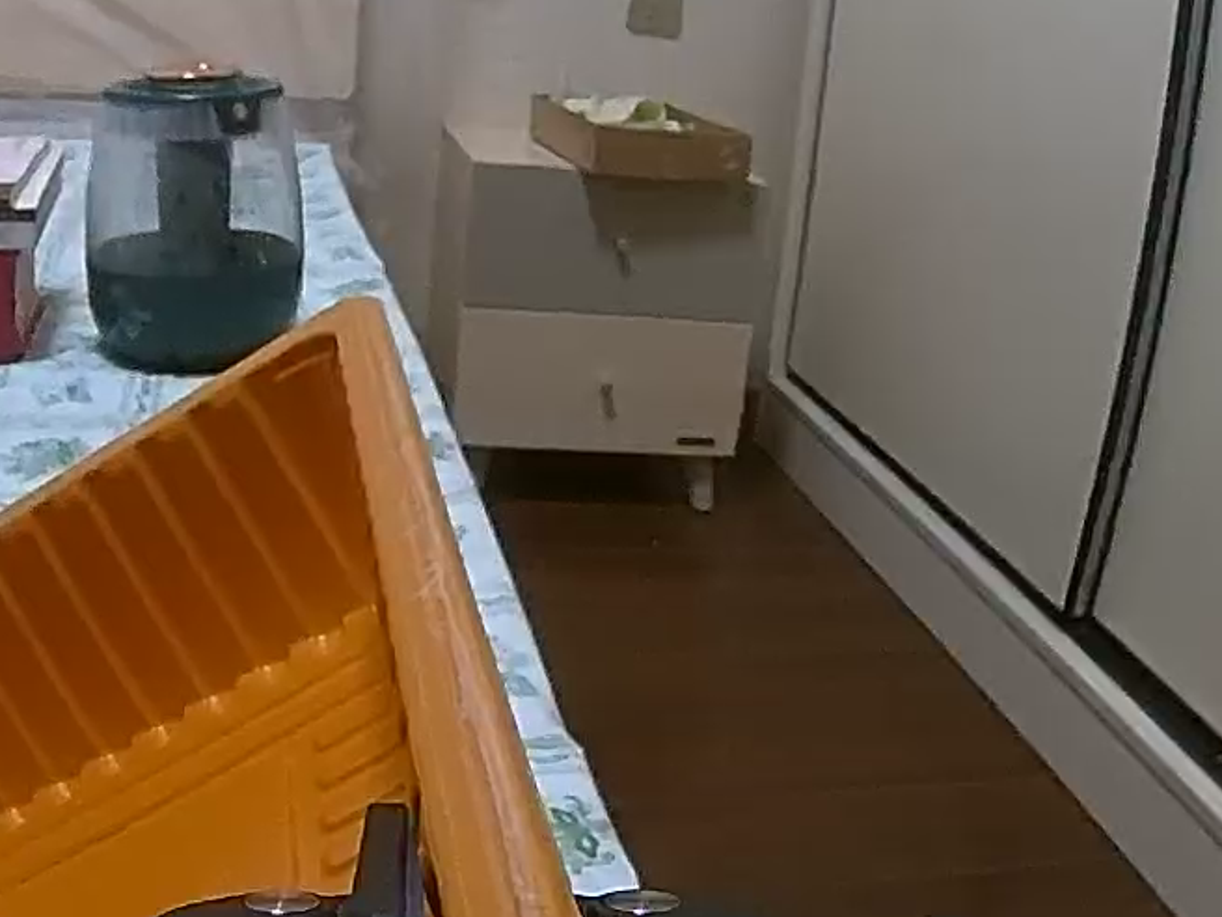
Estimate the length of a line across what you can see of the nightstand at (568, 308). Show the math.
Physical span: about 42.9 cm
Endpoints: (433, 278), (749, 350)
Span in the image = sqrt((749 - 433)^2 + (350 - 278)^2) = 324 px
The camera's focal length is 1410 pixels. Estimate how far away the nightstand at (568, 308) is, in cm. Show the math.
Distance = focal length * physical span / span in the image = 1410 * 42.9 / 324 = 186.7 cm
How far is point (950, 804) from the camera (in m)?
1.302
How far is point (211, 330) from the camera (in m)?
0.748
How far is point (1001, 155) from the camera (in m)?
1.512
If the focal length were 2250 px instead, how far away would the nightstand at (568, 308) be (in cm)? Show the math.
Distance = focal length * physical span / span in the image = 2250 * 42.9 / 324 = 297.9 cm
